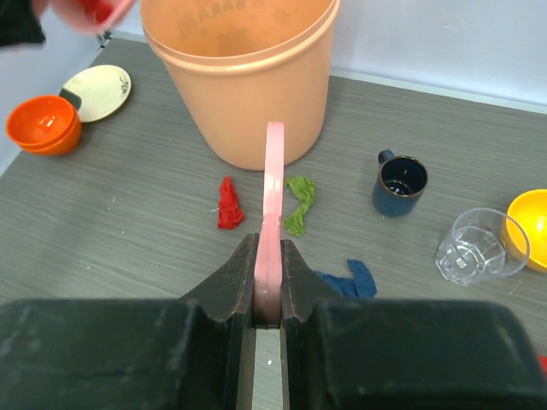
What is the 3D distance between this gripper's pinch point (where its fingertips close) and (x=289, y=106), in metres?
0.307

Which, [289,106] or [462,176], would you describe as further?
[462,176]

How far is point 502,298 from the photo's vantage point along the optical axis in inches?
17.06

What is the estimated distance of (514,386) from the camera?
1.15 inches

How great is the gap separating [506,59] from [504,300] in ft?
1.251

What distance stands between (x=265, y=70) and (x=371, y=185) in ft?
0.861

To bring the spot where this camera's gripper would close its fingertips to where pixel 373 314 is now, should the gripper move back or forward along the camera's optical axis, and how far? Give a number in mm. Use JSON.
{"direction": "back", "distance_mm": 116}

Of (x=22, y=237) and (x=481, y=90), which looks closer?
(x=22, y=237)

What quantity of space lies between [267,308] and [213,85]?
321 mm

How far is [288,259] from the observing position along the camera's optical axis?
0.373 feet

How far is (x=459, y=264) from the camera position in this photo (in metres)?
0.428

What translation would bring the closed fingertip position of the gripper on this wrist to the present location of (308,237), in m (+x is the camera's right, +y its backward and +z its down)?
(0.052, -0.350, 0.030)

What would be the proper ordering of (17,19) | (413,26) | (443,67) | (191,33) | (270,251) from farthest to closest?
1. (443,67)
2. (413,26)
3. (191,33)
4. (17,19)
5. (270,251)

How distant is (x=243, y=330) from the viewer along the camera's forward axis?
0.235ft

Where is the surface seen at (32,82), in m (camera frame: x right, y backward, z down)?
(-0.506, -0.692, -0.256)

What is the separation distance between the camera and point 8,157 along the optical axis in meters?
0.641

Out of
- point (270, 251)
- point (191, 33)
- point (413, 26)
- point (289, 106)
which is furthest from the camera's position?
point (413, 26)

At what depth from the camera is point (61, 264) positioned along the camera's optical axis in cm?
52.1

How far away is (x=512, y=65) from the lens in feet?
1.771

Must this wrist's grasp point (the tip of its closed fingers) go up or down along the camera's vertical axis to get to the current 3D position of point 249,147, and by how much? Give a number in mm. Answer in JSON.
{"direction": "up", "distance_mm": 101}

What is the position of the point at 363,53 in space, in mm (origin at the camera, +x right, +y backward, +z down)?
(167, -625, -284)

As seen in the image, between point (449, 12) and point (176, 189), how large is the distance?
510 millimetres

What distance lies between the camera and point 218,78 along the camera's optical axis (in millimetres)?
355

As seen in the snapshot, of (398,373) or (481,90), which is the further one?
(481,90)

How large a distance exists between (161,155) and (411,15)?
476 millimetres

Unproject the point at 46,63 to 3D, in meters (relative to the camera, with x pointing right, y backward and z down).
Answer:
(-0.488, -0.708, -0.302)

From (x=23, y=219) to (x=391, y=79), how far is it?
2.286 feet
